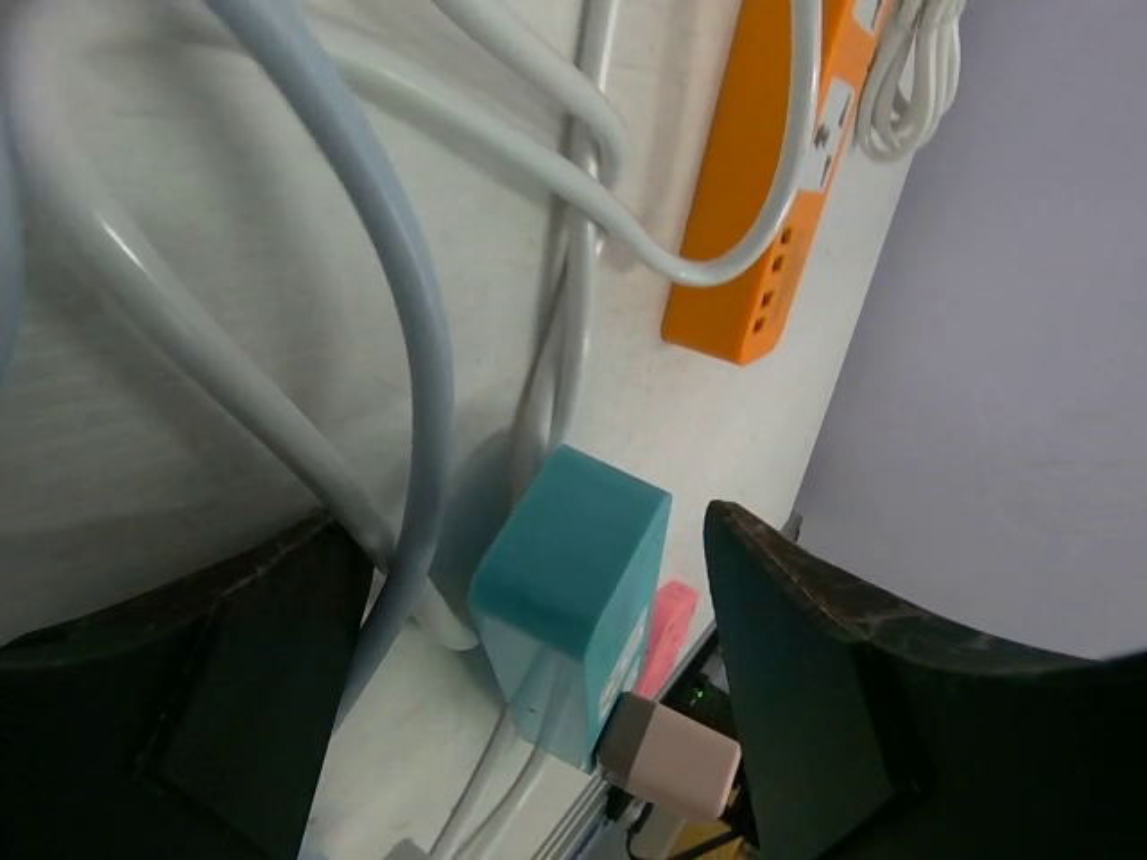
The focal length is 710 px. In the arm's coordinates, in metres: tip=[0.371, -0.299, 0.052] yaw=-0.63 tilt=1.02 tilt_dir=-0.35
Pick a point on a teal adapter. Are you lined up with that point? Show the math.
Teal adapter: pixel (563, 590)
Where the gripper would land if lowered straight down: (418, 463)
Gap right in the image ≈ 0.001 m
Gap up in the image ≈ -0.020 m
Image right, in the arm's axes = (cos(yaw), sin(yaw)) = (cos(-0.63), sin(-0.63)) = (0.808, -0.589)
Image up, in the arm's axes = (-sin(yaw), cos(yaw)) = (0.589, 0.808)
Move = gap right × image right + gap up × image up = 0.001 × (0.808, -0.589) + (-0.020) × (0.589, 0.808) = (-0.011, -0.017) m
Goal = tip + move = (0.371, -0.299) + (-0.011, -0.017) = (0.360, -0.316) m
Length of the move = √((-0.011)² + (-0.017)²) = 0.02025 m
Lined up (within 0.02 m)? 0.02025 ≥ 0.02, so no
